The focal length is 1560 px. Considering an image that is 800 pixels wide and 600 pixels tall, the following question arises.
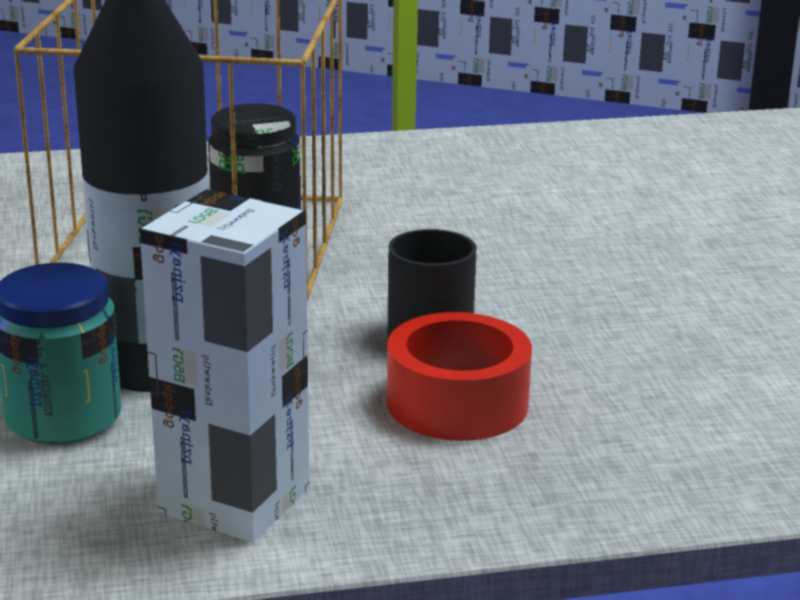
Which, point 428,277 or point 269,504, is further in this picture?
point 428,277

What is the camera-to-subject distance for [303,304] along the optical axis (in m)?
0.960

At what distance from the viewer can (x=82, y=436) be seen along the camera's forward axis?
106.5cm

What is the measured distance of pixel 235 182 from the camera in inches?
48.46

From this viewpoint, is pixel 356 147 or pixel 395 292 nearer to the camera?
pixel 395 292

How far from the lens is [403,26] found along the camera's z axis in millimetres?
2452

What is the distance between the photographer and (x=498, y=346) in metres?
1.133

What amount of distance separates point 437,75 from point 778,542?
3.582 m

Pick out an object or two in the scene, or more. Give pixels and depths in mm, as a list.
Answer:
- box (228, 360): 917 mm
- jar (58, 353): 1031 mm

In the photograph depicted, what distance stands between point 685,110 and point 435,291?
128.18 inches

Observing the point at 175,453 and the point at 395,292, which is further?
the point at 395,292

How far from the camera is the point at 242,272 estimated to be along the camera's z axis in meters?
0.886

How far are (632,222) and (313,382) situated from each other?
411mm

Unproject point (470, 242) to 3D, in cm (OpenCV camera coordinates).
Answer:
(5.4, -4.4, 119.1)

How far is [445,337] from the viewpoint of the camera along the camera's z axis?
1.144m

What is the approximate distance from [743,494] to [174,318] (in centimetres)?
39.1

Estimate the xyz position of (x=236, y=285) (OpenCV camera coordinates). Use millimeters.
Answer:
(-93, -8, 891)

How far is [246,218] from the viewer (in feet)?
3.028
